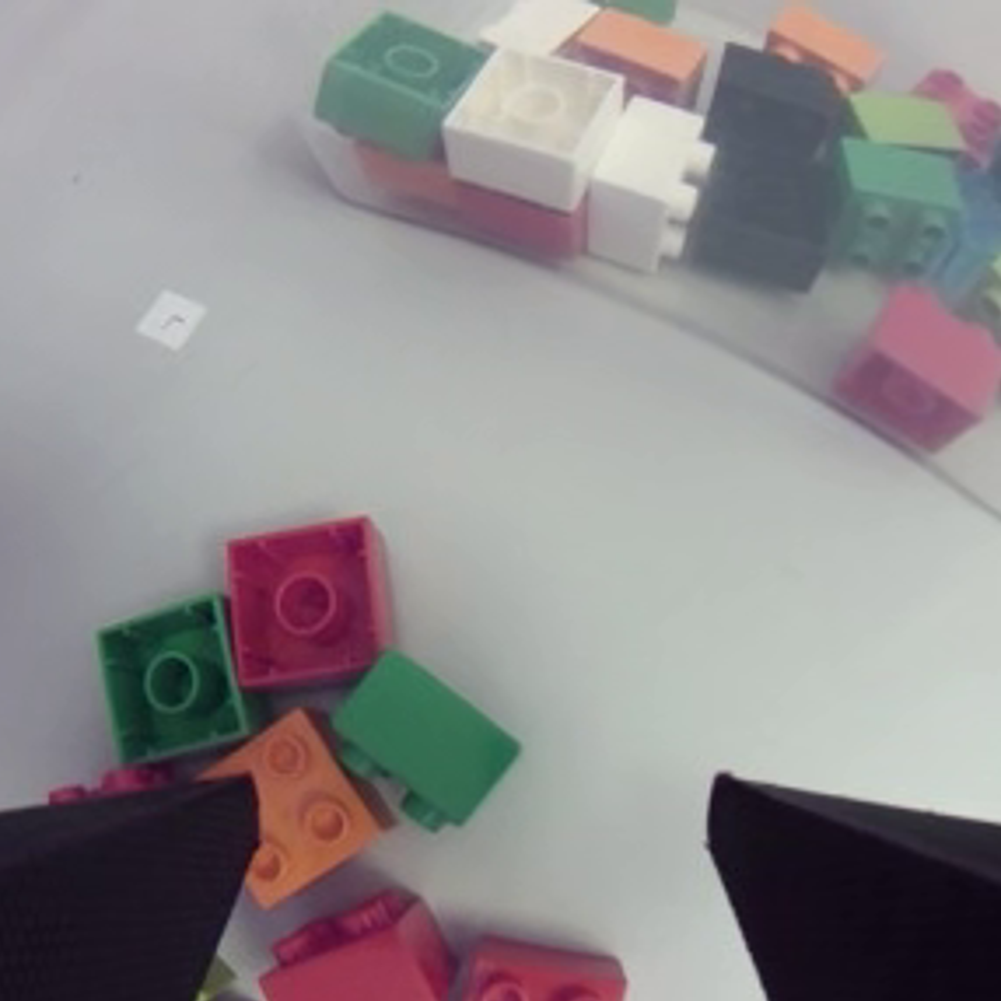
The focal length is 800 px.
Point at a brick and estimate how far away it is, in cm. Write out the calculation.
Location: (351, 757)
Edges: (354, 689), (486, 799)
Apparent size = √((486 − 354)² + (799 − 689)²) = 172 px
Real size ≈ 3.2 cm
Depth = focal length × real size / apparent size = 800 × 3.2 / 172 = 14.9 cm
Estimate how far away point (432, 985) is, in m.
0.14
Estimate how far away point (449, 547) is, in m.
0.18
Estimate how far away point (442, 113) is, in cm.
14.3
